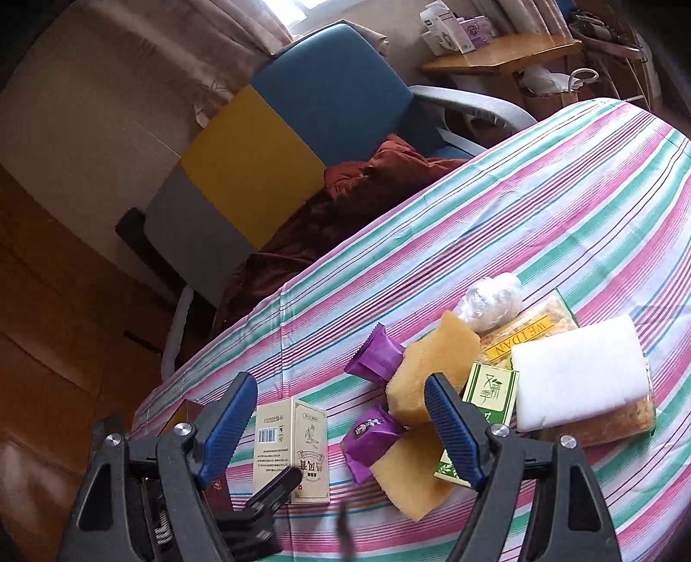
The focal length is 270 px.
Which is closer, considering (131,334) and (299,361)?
(299,361)

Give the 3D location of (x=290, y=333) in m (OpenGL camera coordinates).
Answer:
(-0.067, -0.044, -0.356)

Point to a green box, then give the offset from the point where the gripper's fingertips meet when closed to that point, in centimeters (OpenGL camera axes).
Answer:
[488,398], offset (8.3, -1.8, 0.4)

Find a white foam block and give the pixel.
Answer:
(579, 372)

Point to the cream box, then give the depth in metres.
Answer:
(290,450), 0.195 metres

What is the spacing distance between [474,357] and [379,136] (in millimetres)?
768

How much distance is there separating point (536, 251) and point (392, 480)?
23.1cm

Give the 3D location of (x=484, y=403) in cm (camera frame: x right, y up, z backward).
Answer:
(8.1, -5.7, -12.4)

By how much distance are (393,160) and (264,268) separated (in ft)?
1.417

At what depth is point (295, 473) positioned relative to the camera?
170 mm

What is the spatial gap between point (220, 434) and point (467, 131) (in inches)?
51.68

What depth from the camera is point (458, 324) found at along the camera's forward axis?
0.546 feet

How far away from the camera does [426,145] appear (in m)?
0.709

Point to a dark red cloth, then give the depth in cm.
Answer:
(367, 177), 40.0 cm

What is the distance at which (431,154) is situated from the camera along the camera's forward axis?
727mm

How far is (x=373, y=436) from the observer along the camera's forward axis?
17.5 cm

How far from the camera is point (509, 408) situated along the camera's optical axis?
0.386 ft

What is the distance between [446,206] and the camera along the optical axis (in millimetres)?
297

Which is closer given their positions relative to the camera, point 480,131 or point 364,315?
point 364,315

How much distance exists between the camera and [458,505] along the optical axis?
0.136 m

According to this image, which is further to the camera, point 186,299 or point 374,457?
point 186,299

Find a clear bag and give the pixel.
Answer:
(492, 298)

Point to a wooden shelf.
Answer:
[497, 56]
